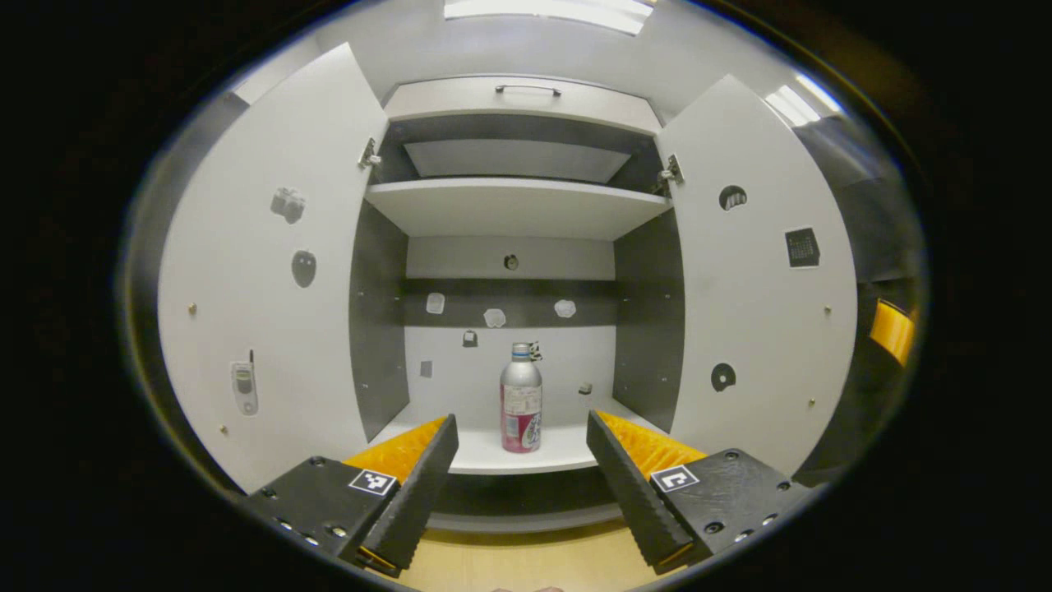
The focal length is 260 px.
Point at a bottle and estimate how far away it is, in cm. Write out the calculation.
Location: (520, 376)
Endpoints: (500, 397), (542, 397)
Size in pixels = 542 − 500 = 42 px
Actual size ≈ 5.7 cm
Distance = focal length × actual size / size in pixels = 260 × 5.7 / 42 = 35.3 cm
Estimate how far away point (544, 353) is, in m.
0.570
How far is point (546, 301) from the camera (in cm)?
57.6
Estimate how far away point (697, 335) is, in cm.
30.0
